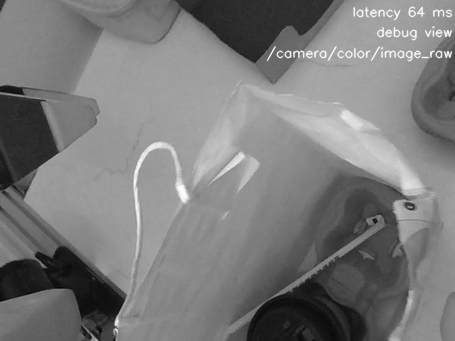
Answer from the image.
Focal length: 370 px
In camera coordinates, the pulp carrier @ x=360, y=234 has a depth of 40.0 centimetres.
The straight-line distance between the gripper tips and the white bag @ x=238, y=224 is 17.4 centimetres.
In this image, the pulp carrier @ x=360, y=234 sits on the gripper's right.
